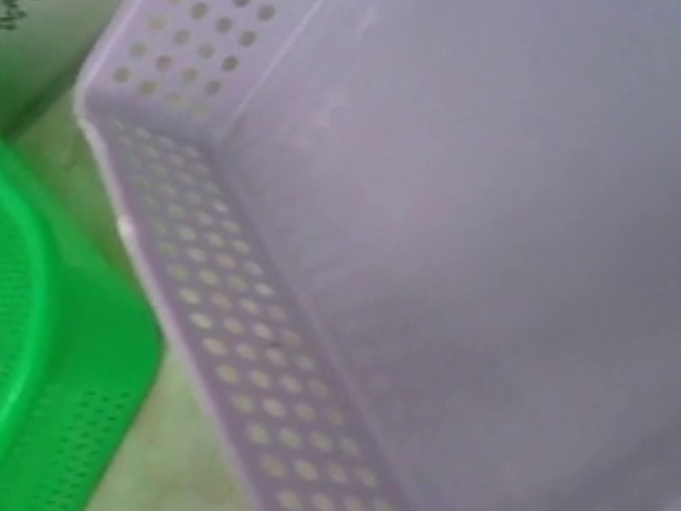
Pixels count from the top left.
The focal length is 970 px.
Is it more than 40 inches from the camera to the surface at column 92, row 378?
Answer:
no
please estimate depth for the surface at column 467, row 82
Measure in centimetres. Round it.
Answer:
roughly 41 centimetres
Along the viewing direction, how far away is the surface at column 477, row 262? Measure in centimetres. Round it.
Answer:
roughly 38 centimetres
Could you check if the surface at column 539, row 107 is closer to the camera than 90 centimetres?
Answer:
yes
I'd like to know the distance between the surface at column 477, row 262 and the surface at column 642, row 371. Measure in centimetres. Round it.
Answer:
roughly 8 centimetres
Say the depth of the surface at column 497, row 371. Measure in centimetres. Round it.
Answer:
roughly 36 centimetres
